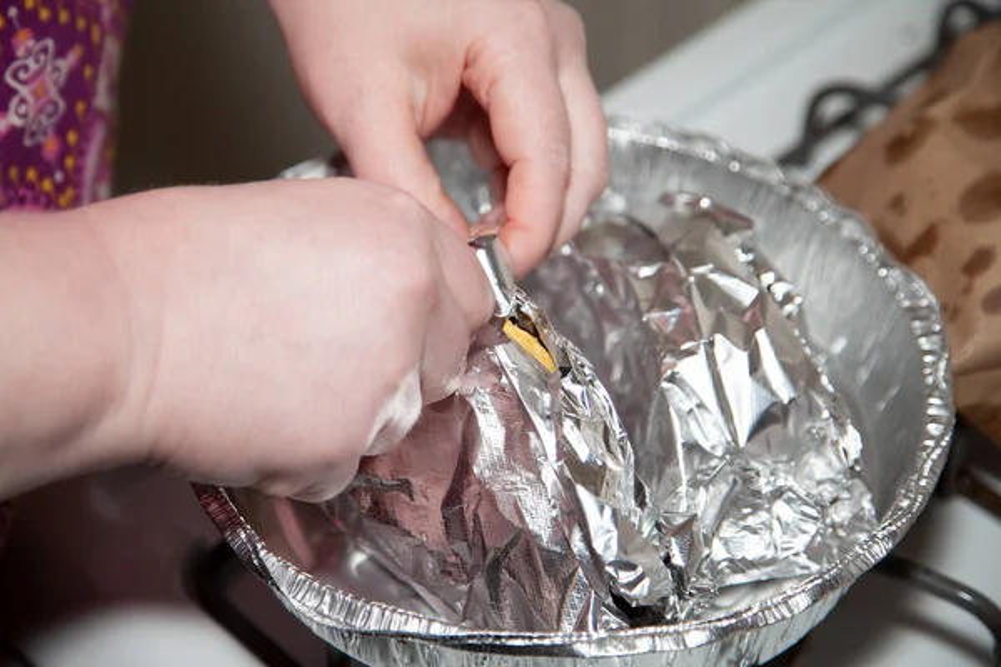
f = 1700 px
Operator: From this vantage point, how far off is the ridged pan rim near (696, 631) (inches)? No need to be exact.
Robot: around 20 inches
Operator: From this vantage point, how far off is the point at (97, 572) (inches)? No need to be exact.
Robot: around 24 inches
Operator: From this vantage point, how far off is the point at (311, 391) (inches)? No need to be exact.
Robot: around 19 inches
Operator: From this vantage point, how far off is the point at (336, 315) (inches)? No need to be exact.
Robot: around 19 inches
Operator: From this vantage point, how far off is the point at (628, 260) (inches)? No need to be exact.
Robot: around 26 inches
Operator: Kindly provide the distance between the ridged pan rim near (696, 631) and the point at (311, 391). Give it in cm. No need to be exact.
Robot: around 13 centimeters
